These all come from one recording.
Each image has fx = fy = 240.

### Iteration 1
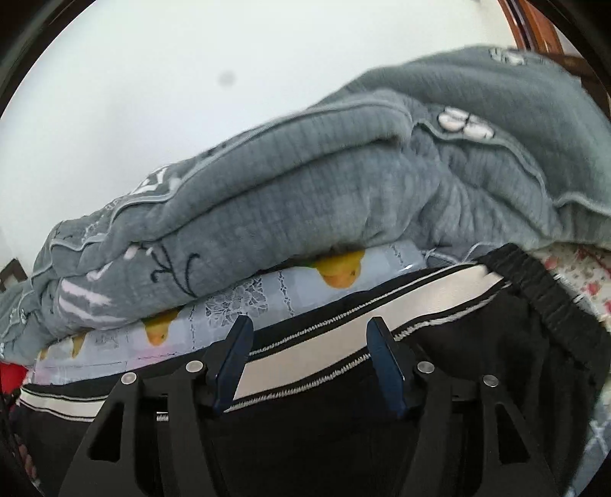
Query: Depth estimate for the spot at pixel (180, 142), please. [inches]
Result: 16.5 inches.

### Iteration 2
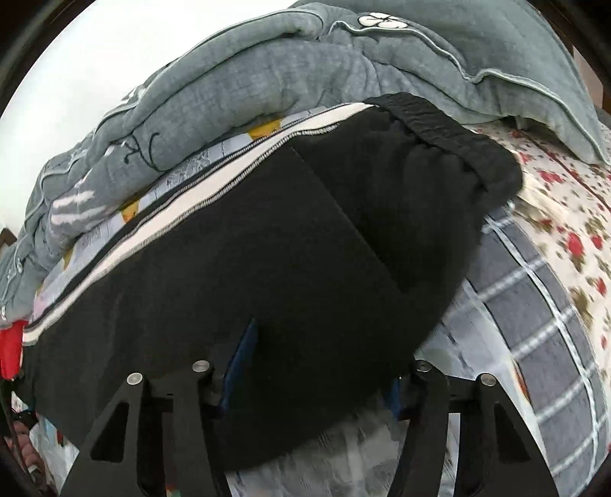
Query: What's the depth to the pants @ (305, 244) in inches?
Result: 5.1 inches.
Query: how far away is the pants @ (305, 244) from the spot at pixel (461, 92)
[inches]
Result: 10.5 inches.
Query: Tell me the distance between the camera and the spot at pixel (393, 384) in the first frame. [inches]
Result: 2.7 inches.
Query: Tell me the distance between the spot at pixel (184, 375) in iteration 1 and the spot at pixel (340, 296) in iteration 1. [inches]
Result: 6.7 inches.

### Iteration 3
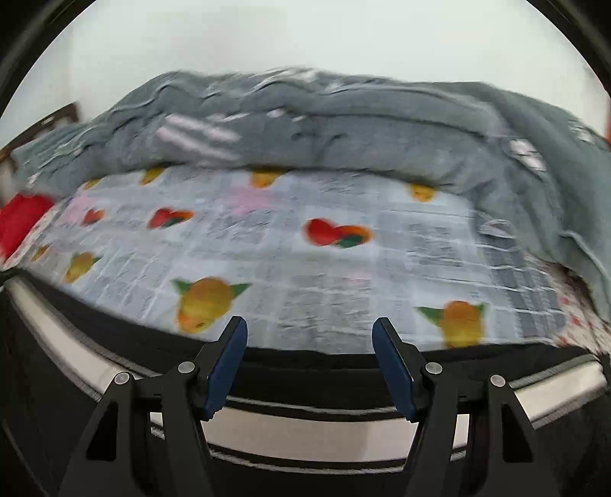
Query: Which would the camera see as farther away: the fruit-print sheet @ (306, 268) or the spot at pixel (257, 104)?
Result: The spot at pixel (257, 104).
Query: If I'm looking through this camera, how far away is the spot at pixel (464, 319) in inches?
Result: 7.2 inches.
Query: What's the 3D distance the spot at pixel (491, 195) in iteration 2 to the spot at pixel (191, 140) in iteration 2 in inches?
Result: 12.5 inches.

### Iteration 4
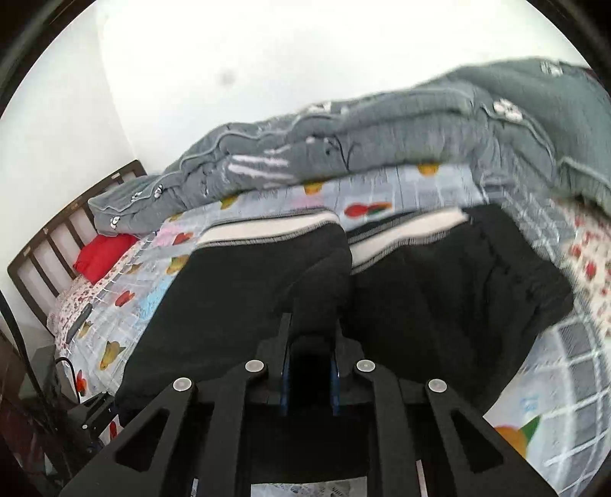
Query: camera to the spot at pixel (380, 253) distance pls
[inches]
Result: 8.6 inches.
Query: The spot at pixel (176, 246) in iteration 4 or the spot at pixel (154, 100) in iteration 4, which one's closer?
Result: The spot at pixel (176, 246) in iteration 4.
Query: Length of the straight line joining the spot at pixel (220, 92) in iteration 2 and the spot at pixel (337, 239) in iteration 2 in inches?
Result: 9.1 inches.
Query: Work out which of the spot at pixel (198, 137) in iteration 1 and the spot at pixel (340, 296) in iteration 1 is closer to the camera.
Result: The spot at pixel (340, 296) in iteration 1.
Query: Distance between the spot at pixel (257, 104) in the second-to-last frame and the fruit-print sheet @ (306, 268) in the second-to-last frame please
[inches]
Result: 10.1 inches.
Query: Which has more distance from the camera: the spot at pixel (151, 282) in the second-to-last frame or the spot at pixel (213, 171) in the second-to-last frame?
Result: The spot at pixel (213, 171) in the second-to-last frame.
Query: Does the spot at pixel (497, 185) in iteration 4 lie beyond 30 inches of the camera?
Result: No.
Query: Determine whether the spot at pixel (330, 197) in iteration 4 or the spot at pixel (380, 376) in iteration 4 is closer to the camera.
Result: The spot at pixel (380, 376) in iteration 4.
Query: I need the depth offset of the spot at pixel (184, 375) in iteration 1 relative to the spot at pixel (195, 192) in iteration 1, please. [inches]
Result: -5.1 inches.
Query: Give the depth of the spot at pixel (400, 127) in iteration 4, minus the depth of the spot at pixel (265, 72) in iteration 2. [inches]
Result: 6.2 inches.
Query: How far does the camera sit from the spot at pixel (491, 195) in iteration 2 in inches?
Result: 4.2 inches.
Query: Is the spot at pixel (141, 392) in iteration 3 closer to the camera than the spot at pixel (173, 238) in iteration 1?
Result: Yes.
